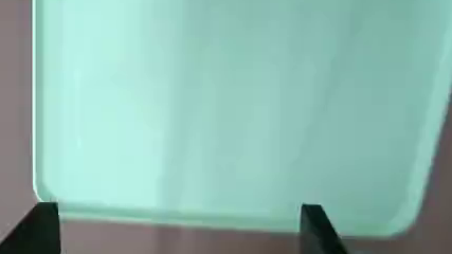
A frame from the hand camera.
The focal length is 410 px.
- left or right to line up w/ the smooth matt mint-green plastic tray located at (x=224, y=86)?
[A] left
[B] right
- [B] right
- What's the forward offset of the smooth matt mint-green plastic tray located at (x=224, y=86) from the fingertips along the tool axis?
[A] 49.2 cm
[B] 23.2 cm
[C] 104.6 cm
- [B] 23.2 cm
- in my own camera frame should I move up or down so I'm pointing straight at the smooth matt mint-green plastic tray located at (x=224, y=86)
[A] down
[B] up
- [B] up
